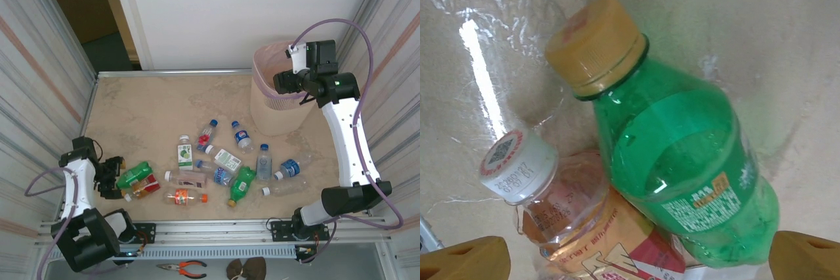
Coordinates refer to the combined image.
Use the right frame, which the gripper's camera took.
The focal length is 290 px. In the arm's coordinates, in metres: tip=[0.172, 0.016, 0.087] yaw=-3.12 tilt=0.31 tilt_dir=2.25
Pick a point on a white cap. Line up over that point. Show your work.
White cap: pixel (517, 166)
Spot straight below the gripper: (624, 190)
Error right in the picture ≈ -0.041 m
Error up in the picture ≈ 0.005 m
Picture right, in the arm's axes = (cos(yaw), sin(yaw)) = (cos(-3.12), sin(-3.12)) = (-1.000, -0.022)
Picture up, in the arm's axes = (-sin(yaw), cos(yaw)) = (0.022, -1.000)
Move = error right × picture right + error up × picture up = -0.041 × (-1.000, -0.022) + 0.005 × (0.022, -1.000) = (0.041, -0.004) m
New position = tip + move = (0.172, 0.016) + (0.041, -0.004) = (0.213, 0.012) m
Length of the move = √(0.041² + (-0.004)²) = 0.041 m
Lined up already (within 0.02 m)? 0.041 ≥ 0.02, so no
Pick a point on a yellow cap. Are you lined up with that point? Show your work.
Yellow cap: pixel (597, 48)
Spot straight below the gripper: (624, 190)
Error right in the picture ≈ -0.006 m
Error up in the picture ≈ 0.054 m
Picture right, in the arm's axes = (cos(yaw), sin(yaw)) = (cos(-3.12), sin(-3.12)) = (-1.000, -0.022)
Picture up, in the arm's axes = (-sin(yaw), cos(yaw)) = (0.022, -1.000)
Move = error right × picture right + error up × picture up = -0.006 × (-1.000, -0.022) + 0.054 × (0.022, -1.000) = (0.007, -0.054) m
New position = tip + move = (0.172, 0.016) + (0.007, -0.054) = (0.179, -0.038) m
Length of the move = √(0.007² + (-0.054)²) = 0.054 m
Lined up (within 0.02 m)? 0.054 ≥ 0.02, so no
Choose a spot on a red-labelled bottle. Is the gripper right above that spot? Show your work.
Red-labelled bottle: pixel (603, 242)
Spot straight below the gripper: (624, 190)
Error right in the picture ≈ -0.011 m
Error up in the picture ≈ -0.036 m
Picture right, in the arm's axes = (cos(yaw), sin(yaw)) = (cos(-3.12), sin(-3.12)) = (-1.000, -0.022)
Picture up, in the arm's axes = (-sin(yaw), cos(yaw)) = (0.022, -1.000)
Move = error right × picture right + error up × picture up = -0.011 × (-1.000, -0.022) + (-0.036) × (0.022, -1.000) = (0.010, 0.036) m
New position = tip + move = (0.172, 0.016) + (0.010, 0.036) = (0.182, 0.052) m
Length of the move = √(0.010² + 0.036²) = 0.037 m
Lined up (within 0.02 m)? 0.037 ≥ 0.02, so no
